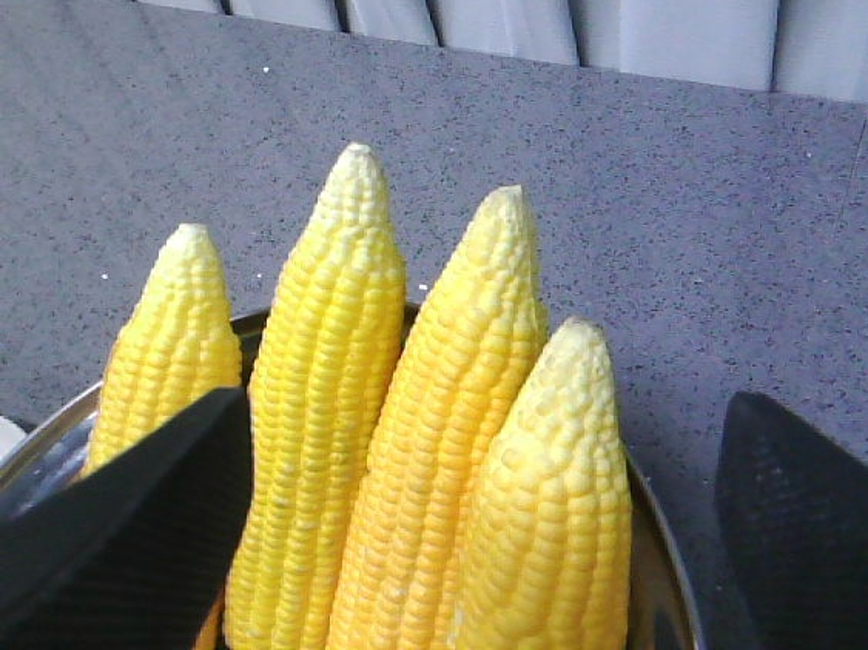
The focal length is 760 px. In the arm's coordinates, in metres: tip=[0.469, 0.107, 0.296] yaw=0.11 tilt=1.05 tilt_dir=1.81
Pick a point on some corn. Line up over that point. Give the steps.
Corn: at (330, 345)
Where the gripper would land: (552, 582)
Offset right in the picture: about -0.060 m
Offset up in the picture: about 0.066 m
Picture right, in the arm's axes = (cos(yaw), sin(yaw)) = (cos(0.11), sin(0.11)) = (0.994, 0.110)
Picture up, in the arm's axes = (-sin(yaw), cos(yaw)) = (-0.110, 0.994)
Move = offset right * picture right + offset up * picture up = -0.060 * (0.994, 0.110) + 0.066 * (-0.110, 0.994) = (-0.067, 0.059) m
New position = tip + move = (0.469, 0.107) + (-0.067, 0.059) = (0.402, 0.166) m
Length of the move = sqrt((-0.067)^2 + 0.059^2) = 0.089 m
Lined up before moving (within 0.02 m)? 0.089 >= 0.02, so no
